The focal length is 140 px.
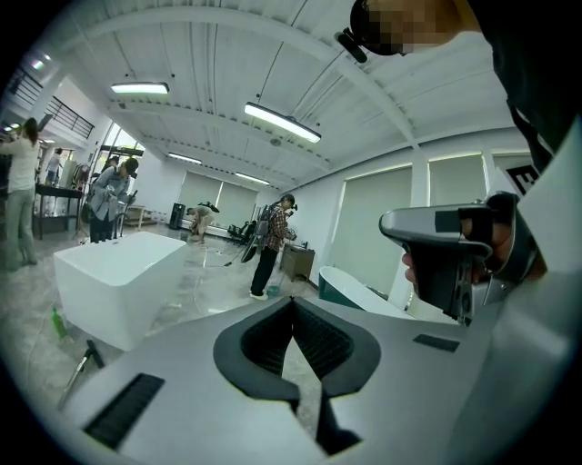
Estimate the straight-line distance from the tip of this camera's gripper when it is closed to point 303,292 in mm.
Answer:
2745

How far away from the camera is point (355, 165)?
2.718 m

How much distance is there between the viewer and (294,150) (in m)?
2.707

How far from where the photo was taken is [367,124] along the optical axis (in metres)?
1.617

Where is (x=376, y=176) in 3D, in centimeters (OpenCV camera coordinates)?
(163.1, -104.3, 227.2)

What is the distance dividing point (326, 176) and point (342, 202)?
1.091 m

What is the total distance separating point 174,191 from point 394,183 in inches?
248.00

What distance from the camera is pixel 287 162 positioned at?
3.604m

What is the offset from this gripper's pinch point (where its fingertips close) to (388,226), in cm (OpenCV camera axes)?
(9.3, -5.8, 1.5)

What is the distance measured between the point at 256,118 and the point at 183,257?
2.621 m

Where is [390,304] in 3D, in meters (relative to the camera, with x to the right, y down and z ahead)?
(1.240, 0.921, 1.377)

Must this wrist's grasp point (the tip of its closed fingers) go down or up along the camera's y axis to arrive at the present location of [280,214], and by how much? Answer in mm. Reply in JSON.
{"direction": "up", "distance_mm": 266}

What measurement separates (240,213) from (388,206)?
461.6cm

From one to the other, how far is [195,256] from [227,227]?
2254 millimetres

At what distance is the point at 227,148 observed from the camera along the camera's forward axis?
3.340 m

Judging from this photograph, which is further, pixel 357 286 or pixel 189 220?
pixel 189 220

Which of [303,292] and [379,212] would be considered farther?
[303,292]

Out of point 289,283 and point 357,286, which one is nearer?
point 357,286

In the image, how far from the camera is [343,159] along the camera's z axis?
2.745m

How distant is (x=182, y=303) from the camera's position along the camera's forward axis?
1213 mm

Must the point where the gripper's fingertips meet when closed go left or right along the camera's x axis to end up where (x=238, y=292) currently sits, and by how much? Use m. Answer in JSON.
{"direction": "left", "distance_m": 0.814}

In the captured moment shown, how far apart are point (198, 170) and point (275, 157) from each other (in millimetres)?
2960

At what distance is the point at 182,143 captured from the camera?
10.161ft

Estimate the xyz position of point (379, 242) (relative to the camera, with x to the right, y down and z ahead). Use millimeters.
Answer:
(1454, 194, 2032)

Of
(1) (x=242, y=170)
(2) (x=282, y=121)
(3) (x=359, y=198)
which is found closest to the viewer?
(2) (x=282, y=121)

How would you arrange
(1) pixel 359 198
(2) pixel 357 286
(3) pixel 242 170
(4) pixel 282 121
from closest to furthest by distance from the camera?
(4) pixel 282 121 → (2) pixel 357 286 → (1) pixel 359 198 → (3) pixel 242 170

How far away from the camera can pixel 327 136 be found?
219.3 cm
